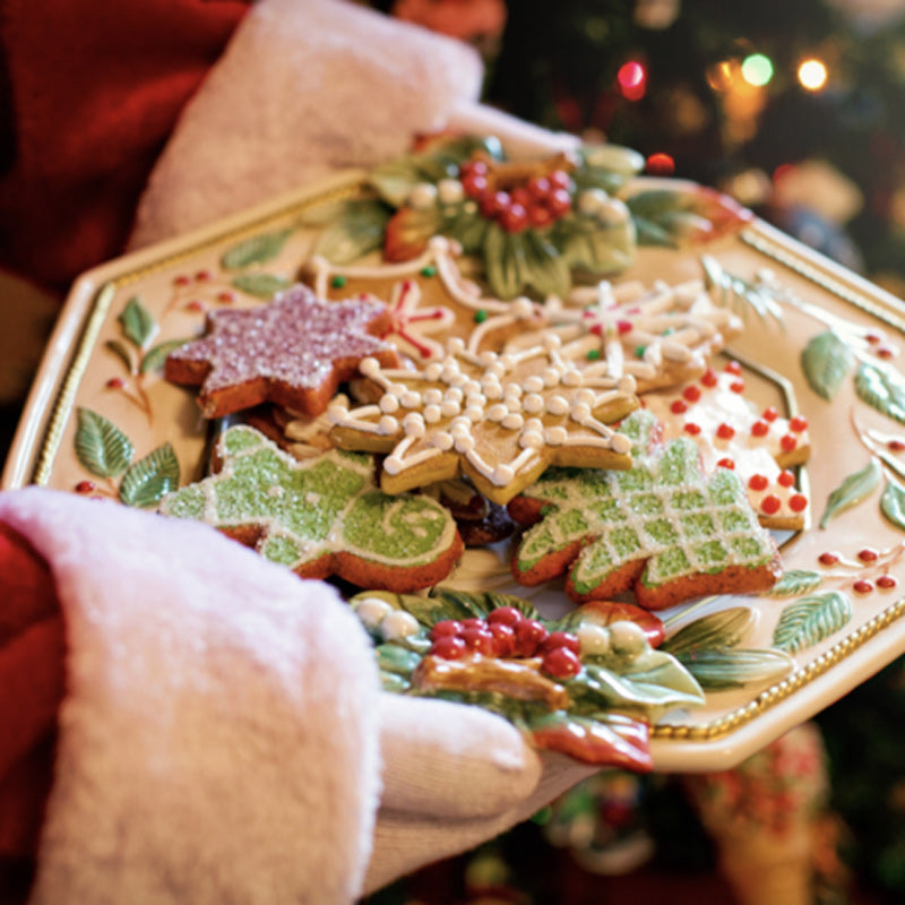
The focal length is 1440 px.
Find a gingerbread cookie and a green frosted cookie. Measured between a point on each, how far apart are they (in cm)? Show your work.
Gingerbread cookie: pixel (489, 419), depth ~ 44.5 cm
Green frosted cookie: pixel (320, 516), depth ~ 42.8 cm
Gap in the image plane ~ 5.8 cm
Depth gap = 44.5 - 42.8 = 1.7 cm
Distance = sqrt(gap in the image plane**2 + depth gap**2) = sqrt(5.8**2 + 1.7**2) = 6.0 cm
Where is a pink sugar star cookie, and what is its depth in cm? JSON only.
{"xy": [282, 353], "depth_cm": 46.9}
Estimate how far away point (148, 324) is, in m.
0.51
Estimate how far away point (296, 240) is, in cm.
54.7
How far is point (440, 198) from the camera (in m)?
0.55
